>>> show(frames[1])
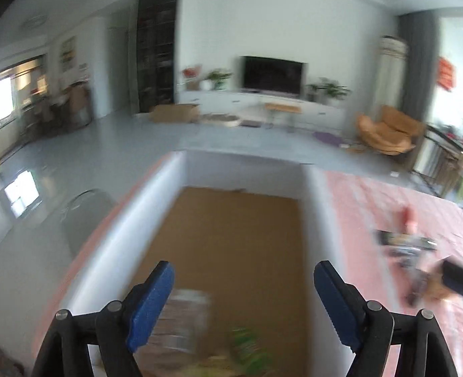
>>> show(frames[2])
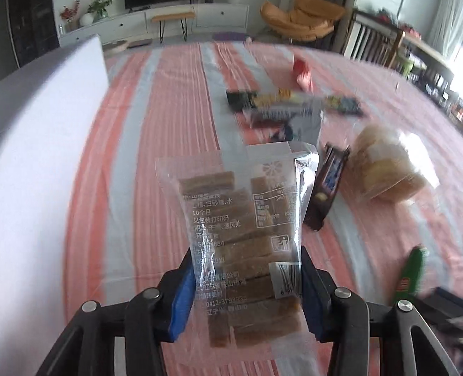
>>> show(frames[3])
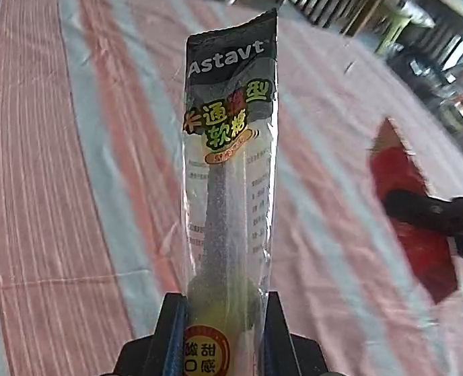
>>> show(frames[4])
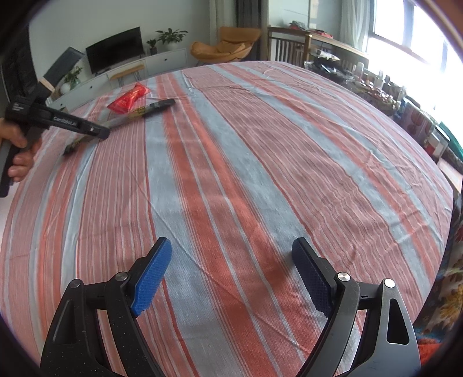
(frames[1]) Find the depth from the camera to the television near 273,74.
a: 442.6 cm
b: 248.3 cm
b: 248.3 cm
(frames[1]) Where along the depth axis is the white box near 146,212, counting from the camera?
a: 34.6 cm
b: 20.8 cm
a: 34.6 cm
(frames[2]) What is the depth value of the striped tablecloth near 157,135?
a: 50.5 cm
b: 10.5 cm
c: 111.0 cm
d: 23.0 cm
d: 23.0 cm
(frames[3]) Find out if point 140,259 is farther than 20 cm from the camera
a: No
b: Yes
b: Yes
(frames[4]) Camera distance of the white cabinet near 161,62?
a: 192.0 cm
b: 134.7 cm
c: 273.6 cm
a: 192.0 cm
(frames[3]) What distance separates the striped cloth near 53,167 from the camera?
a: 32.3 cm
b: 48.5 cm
a: 32.3 cm
